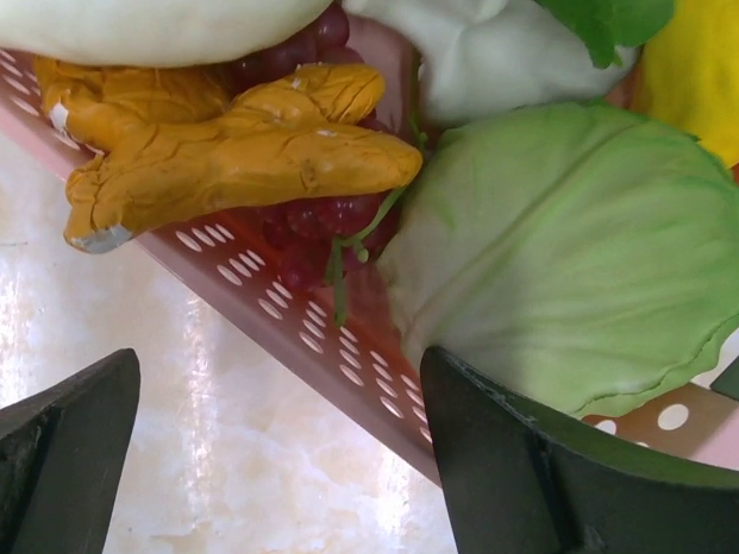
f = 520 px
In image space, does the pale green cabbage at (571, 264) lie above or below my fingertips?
Above
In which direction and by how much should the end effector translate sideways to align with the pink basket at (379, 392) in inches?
right by 1.1
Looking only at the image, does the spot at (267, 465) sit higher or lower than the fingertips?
Lower
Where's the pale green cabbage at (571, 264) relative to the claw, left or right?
right
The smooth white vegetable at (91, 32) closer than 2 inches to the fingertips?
No
